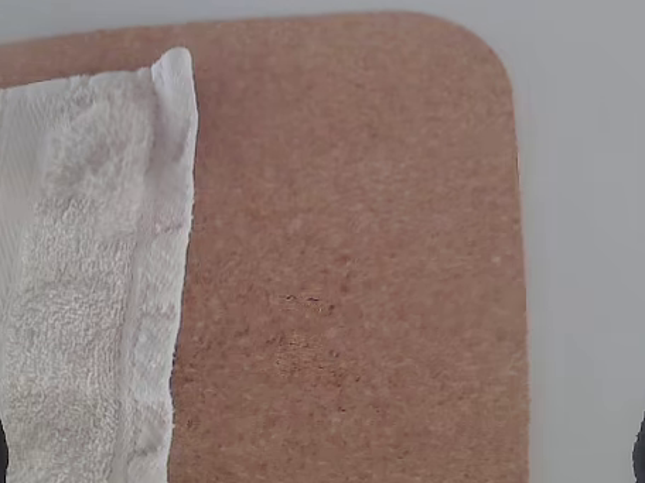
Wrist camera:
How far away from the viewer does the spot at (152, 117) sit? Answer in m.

approximately 0.284 metres

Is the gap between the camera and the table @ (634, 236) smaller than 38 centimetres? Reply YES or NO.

YES

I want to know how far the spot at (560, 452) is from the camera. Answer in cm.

approximately 22.3 centimetres

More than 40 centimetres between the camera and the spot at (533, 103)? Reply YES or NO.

NO

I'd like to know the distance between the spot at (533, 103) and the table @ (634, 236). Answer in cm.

approximately 6.5 centimetres

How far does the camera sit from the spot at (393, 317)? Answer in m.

approximately 0.241 metres

